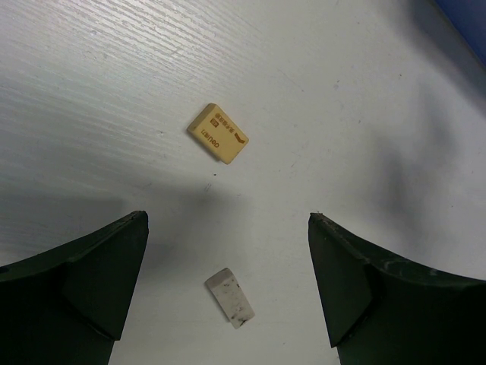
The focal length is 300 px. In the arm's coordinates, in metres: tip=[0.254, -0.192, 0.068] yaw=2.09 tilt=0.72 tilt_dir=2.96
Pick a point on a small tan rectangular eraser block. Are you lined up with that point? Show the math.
Small tan rectangular eraser block: pixel (213, 128)
Where the gripper would land if lowered vertically: (187, 185)
Error right in the image ≈ 0.014 m
Error up in the image ≈ 0.038 m
Image right, in the arm's axes = (cos(yaw), sin(yaw)) = (cos(2.09), sin(2.09)) = (-0.496, 0.868)
Image up, in the arm's axes = (-sin(yaw), cos(yaw)) = (-0.868, -0.496)
Move = error right × image right + error up × image up = 0.014 × (-0.496, 0.868) + 0.038 × (-0.868, -0.496) = (-0.040, -0.007) m
New position = tip + move = (0.254, -0.192) + (-0.040, -0.007) = (0.214, -0.199) m
Length of the move = √((-0.040)² + (-0.007)²) = 0.041 m
Lined up (within 0.02 m)? 0.041 ≥ 0.02, so no
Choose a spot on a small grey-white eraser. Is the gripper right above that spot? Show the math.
Small grey-white eraser: pixel (223, 285)
Where the gripper would land if lowered vertically: (187, 185)
Error right in the image ≈ 0.019 m
Error up in the image ≈ -0.081 m
Image right, in the arm's axes = (cos(yaw), sin(yaw)) = (cos(2.09), sin(2.09)) = (-0.496, 0.868)
Image up, in the arm's axes = (-sin(yaw), cos(yaw)) = (-0.868, -0.496)
Move = error right × image right + error up × image up = 0.019 × (-0.496, 0.868) + (-0.081) × (-0.868, -0.496) = (0.061, 0.057) m
New position = tip + move = (0.254, -0.192) + (0.061, 0.057) = (0.315, -0.135) m
Length of the move = √(0.061² + 0.057²) = 0.083 m
Lined up (within 0.02 m)? 0.083 ≥ 0.02, so no
